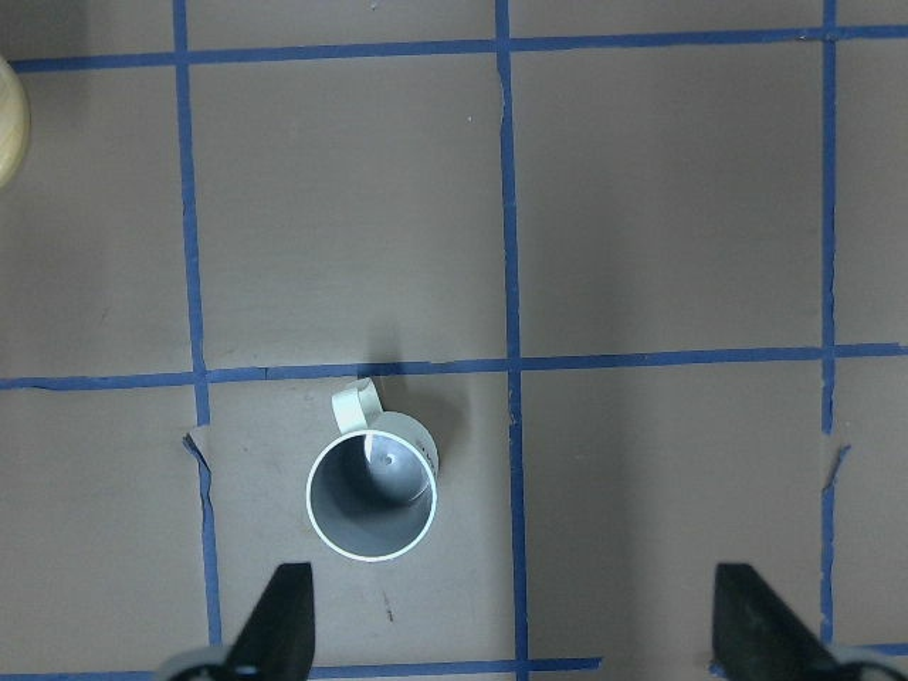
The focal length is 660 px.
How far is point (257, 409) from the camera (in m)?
0.503
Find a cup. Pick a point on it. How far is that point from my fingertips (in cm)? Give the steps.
Where the fingertips would meet: pixel (508, 579), depth ~ 16.0 cm
Cup: pixel (371, 488), depth ~ 50.6 cm
Ahead = object depth - fingertip depth = 50.6 - 16.0 = 34.6 cm
Right of the fingertips ~ -7.9 cm
Down from the fingertips ~ 5.4 cm
Total distance = sqrt(ahead**2 + right**2 + down**2) = sqrt(34.6**2 + (-7.9)**2 + 5.4**2) = 35.9 cm
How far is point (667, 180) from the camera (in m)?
0.490
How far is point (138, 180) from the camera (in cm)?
49.1
